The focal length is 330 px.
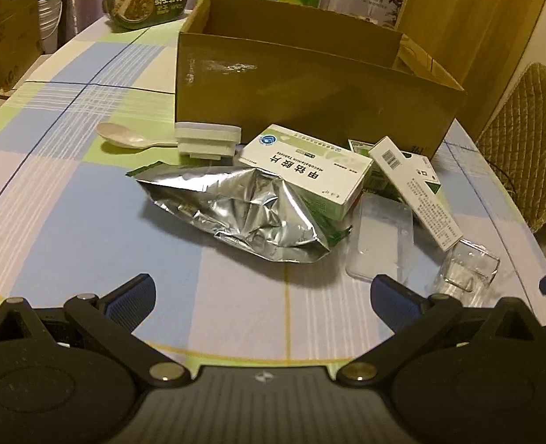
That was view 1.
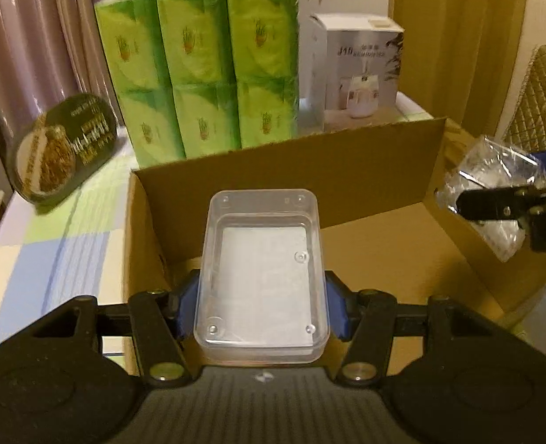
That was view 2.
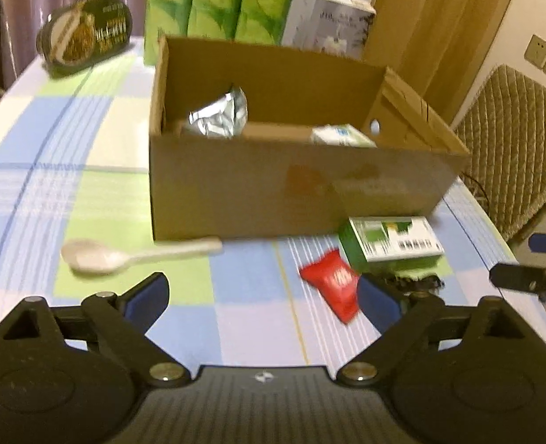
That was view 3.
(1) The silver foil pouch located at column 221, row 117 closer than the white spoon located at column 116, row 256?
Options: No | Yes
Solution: No
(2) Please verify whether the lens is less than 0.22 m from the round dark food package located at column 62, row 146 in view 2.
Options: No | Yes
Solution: No
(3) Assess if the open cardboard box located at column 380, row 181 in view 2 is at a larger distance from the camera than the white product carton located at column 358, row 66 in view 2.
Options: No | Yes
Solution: No
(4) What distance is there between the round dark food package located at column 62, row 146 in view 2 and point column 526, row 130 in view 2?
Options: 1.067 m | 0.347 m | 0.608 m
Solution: 1.067 m
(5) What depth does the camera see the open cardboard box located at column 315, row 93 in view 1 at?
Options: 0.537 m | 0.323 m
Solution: 0.323 m
